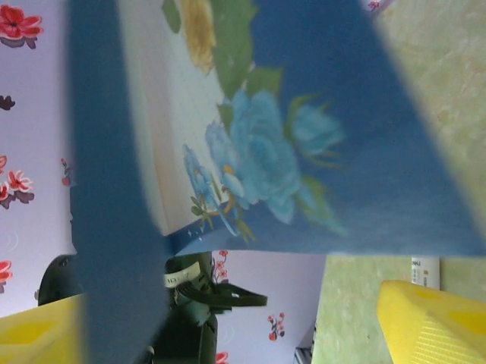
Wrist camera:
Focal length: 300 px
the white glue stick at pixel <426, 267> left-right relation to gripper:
right
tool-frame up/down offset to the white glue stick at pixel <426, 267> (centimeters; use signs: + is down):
13.4
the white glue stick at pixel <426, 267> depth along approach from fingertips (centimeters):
16.9
